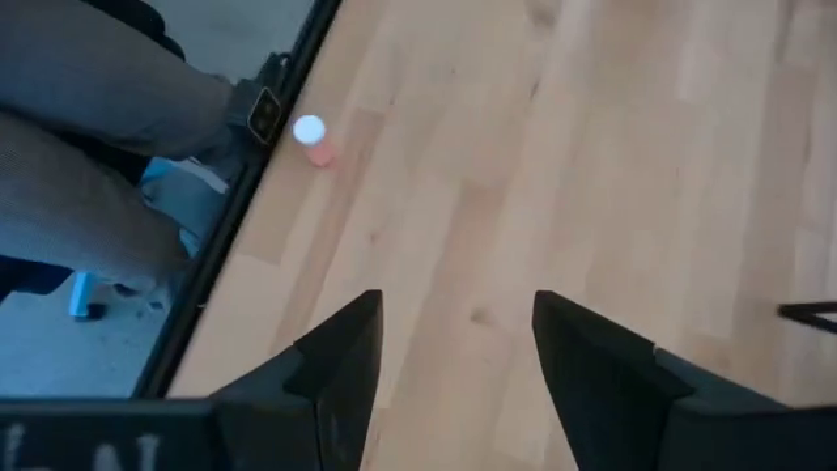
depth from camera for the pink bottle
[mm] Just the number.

369

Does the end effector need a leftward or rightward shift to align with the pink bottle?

left

